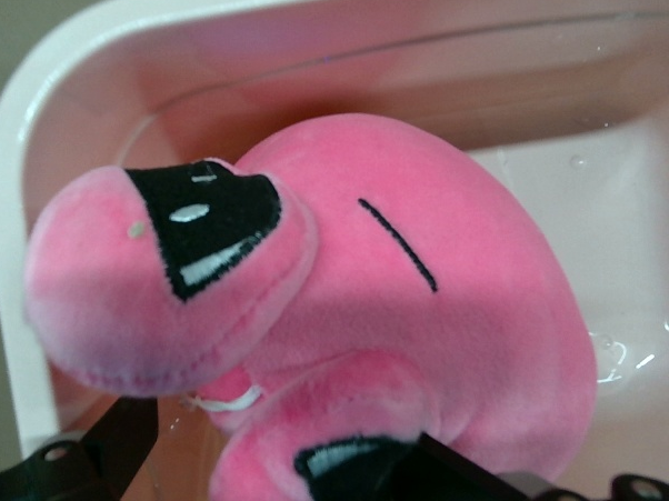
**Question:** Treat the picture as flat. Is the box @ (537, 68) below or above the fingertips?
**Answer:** above

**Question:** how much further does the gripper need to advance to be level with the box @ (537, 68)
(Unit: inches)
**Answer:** approximately 2.4 inches

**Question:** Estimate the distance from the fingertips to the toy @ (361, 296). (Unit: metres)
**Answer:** approximately 0.054 metres

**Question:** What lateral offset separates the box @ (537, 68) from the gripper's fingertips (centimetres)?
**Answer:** 12.1 centimetres to the right

